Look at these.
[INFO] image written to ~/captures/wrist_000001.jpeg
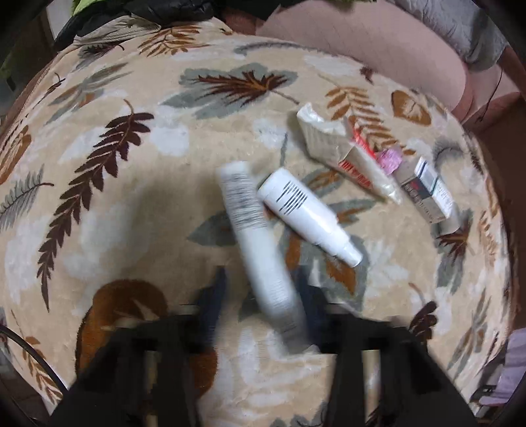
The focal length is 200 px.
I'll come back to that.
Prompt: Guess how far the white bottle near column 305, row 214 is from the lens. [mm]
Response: 143 millimeters.

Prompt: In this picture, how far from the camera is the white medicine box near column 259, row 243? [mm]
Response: Estimated at 122 millimeters.

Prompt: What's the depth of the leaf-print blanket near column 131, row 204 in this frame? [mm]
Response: It's 140 millimeters away.

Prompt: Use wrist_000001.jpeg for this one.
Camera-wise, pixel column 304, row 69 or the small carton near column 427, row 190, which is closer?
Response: Pretty sure it's the small carton near column 427, row 190.

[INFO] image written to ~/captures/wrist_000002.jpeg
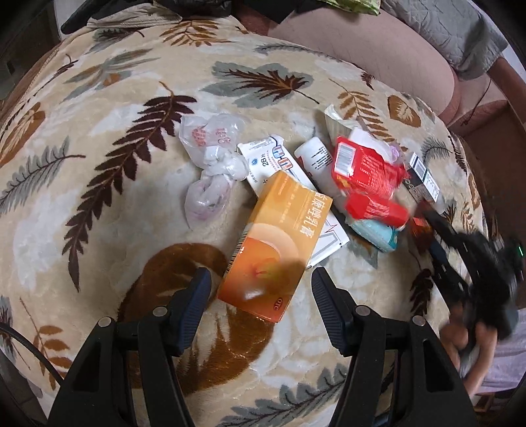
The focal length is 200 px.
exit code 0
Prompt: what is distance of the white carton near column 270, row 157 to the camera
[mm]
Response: I'd say 172 millimeters.

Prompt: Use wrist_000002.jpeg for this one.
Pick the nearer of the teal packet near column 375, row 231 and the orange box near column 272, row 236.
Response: It looks like the orange box is nearer.

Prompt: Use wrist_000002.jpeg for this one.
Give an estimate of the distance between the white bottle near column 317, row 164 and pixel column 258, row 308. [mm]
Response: I'd say 133 millimeters.

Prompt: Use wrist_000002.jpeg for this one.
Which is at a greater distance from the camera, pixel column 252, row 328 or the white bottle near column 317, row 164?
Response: I think the white bottle near column 317, row 164.

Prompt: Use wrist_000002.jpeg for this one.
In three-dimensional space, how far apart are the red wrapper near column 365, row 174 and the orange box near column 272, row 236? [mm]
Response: It's about 102 millimeters.

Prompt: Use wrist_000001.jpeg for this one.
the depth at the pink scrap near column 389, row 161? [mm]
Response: 174 millimeters.

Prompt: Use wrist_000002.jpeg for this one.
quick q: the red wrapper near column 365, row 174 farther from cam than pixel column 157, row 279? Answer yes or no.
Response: Yes

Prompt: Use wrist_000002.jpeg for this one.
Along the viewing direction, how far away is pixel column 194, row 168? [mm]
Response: Looks like 168 millimeters.

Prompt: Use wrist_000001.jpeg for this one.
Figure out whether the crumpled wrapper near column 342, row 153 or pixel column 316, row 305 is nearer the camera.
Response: pixel column 316, row 305

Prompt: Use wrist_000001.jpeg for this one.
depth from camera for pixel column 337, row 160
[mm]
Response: Close to 160 millimeters.

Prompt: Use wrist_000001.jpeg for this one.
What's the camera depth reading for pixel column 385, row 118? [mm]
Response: Its depth is about 235 millimeters.

